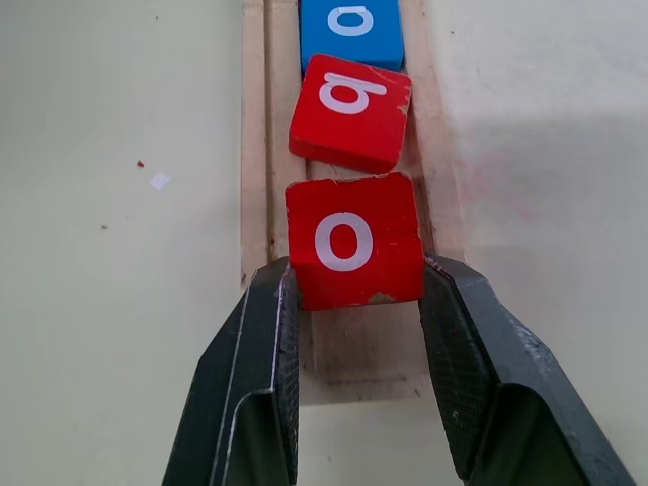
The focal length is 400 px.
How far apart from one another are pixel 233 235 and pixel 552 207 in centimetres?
9.0

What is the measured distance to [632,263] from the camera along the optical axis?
0.345 ft

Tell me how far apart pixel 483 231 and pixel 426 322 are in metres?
0.034

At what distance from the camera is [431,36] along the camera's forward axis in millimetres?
129

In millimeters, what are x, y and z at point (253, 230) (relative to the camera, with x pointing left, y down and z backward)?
(17, -3, -107)

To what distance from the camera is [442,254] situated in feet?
0.347

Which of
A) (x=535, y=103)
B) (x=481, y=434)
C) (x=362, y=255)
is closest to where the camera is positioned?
(x=481, y=434)

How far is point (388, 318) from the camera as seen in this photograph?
10.2 cm

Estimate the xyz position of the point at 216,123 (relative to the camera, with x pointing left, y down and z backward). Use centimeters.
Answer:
(3.1, -3.6, -11.9)

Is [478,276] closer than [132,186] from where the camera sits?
Yes

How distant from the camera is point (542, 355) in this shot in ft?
0.201

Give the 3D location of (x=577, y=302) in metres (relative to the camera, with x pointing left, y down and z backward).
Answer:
(-0.067, 0.015, -0.102)

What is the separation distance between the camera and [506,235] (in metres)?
0.108

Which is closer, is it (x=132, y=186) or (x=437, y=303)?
(x=437, y=303)

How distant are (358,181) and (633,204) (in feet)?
0.264

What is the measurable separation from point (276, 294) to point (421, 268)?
0.035m

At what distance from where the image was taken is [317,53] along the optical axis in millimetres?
118

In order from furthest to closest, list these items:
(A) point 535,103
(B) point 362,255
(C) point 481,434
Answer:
1. (A) point 535,103
2. (B) point 362,255
3. (C) point 481,434

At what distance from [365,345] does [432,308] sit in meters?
0.023

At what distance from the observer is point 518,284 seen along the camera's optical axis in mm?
104

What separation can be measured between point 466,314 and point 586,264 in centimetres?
5.9

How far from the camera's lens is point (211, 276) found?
10.5 cm

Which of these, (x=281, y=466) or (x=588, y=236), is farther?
(x=588, y=236)
